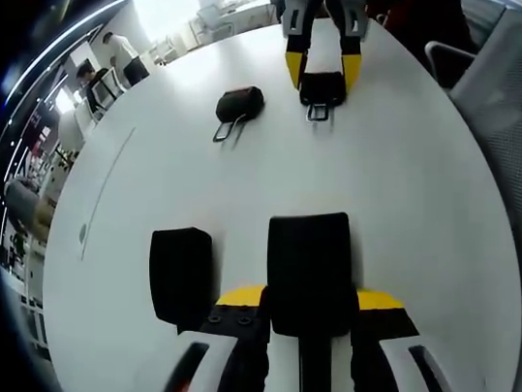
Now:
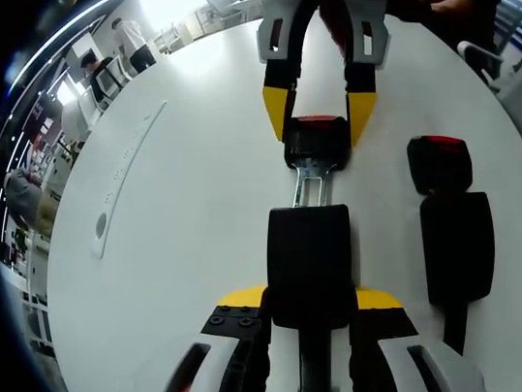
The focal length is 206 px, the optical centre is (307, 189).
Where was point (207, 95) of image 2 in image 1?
[158, 129]
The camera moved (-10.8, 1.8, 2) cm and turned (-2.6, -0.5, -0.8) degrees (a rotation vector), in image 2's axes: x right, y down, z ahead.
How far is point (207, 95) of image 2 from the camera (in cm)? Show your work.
Match in image 1: (158, 129)
Lens distortion: too large to triangulate
Depth ≈ 25.2 cm
